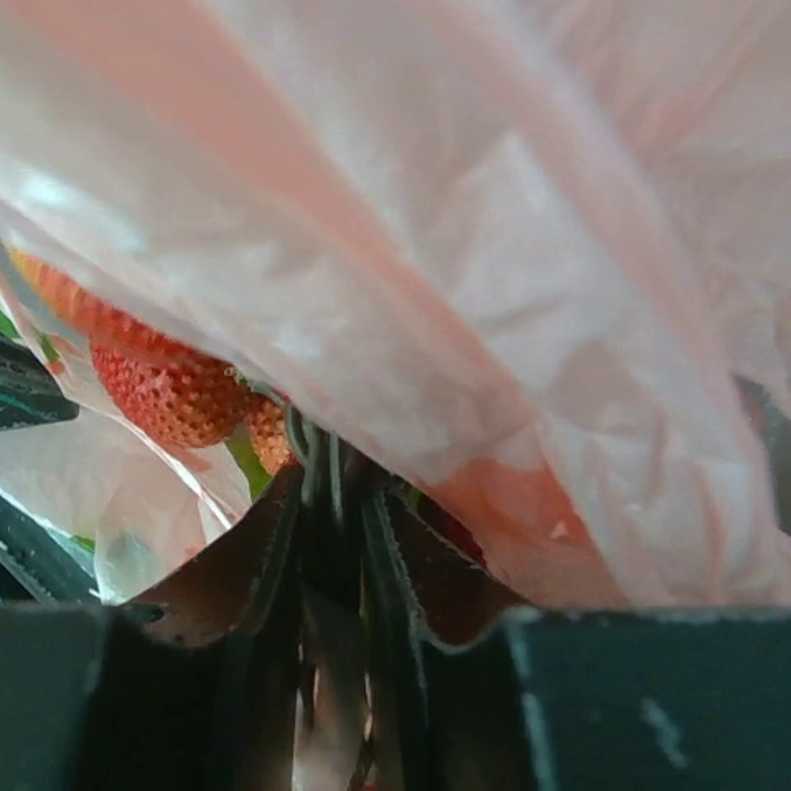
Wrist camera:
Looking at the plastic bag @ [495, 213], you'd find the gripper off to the left in this shot.
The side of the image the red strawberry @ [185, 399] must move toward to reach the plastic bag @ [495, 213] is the right.
